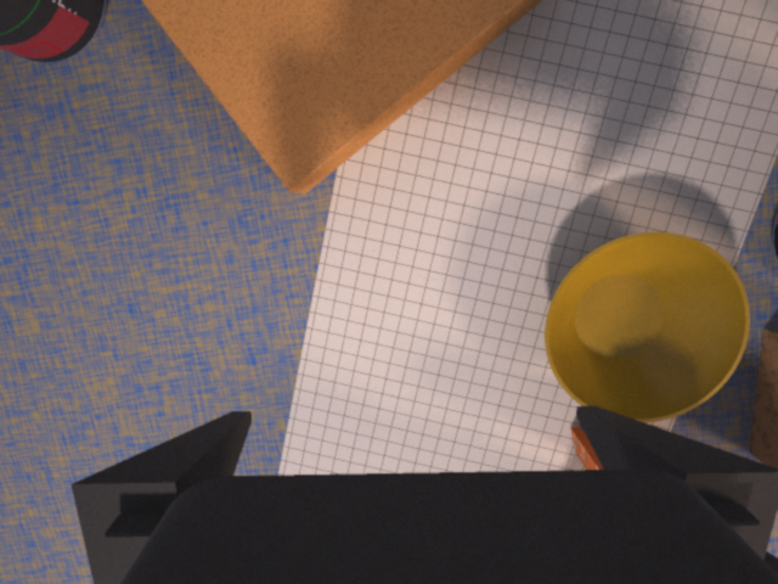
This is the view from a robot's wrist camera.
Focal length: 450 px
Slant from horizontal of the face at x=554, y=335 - 56°
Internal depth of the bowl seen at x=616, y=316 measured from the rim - 0.027 metres
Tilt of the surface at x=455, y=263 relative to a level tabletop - 0°
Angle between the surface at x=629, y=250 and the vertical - 37°
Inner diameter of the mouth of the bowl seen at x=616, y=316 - 0.086 metres
